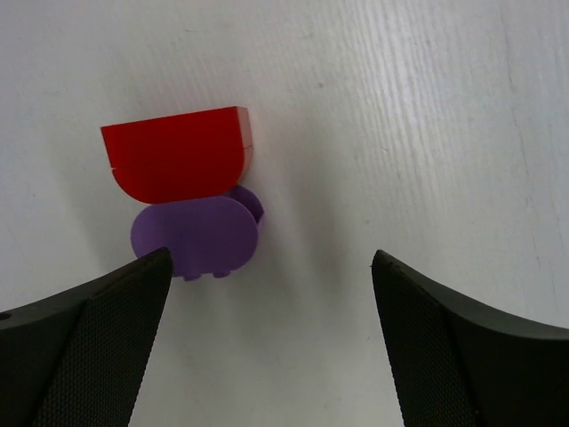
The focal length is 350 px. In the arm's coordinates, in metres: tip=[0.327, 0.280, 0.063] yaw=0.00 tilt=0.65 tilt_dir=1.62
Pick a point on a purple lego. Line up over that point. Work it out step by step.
Purple lego: pixel (210, 235)
Spot straight below the gripper: (276, 227)
Offset right in the picture: about -0.030 m
Offset up in the picture: about 0.004 m
Picture right, in the arm's axes = (cos(yaw), sin(yaw)) = (cos(0.00), sin(0.00)) = (1.000, 0.000)
Picture up, in the arm's axes = (-sin(yaw), cos(yaw)) = (0.000, 1.000)
Move = offset right * picture right + offset up * picture up = -0.030 * (1.000, 0.000) + 0.004 * (0.000, 1.000) = (-0.030, 0.004) m
New position = tip + move = (0.327, 0.280) + (-0.030, 0.004) = (0.297, 0.284) m
Length of the move = sqrt((-0.030)^2 + 0.004^2) = 0.030 m
Lined up before moving (within 0.02 m)? 0.030 >= 0.02, so no
